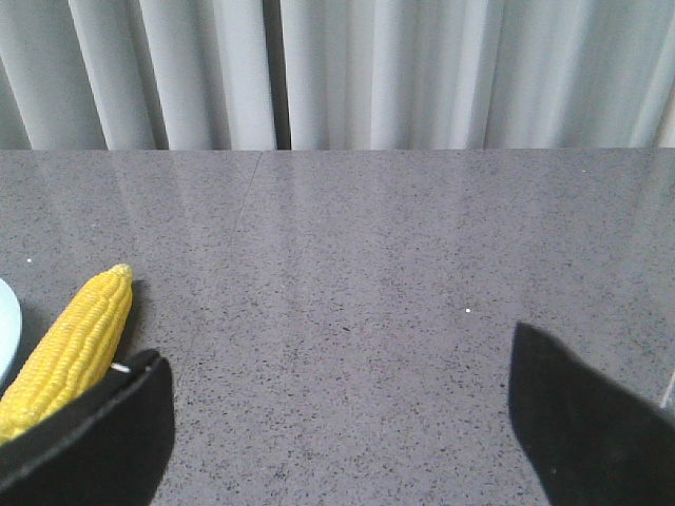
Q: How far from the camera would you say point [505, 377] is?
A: 38.1 centimetres.
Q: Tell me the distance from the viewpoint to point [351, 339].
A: 41.6 centimetres.
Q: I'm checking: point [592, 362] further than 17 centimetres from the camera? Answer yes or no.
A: Yes.
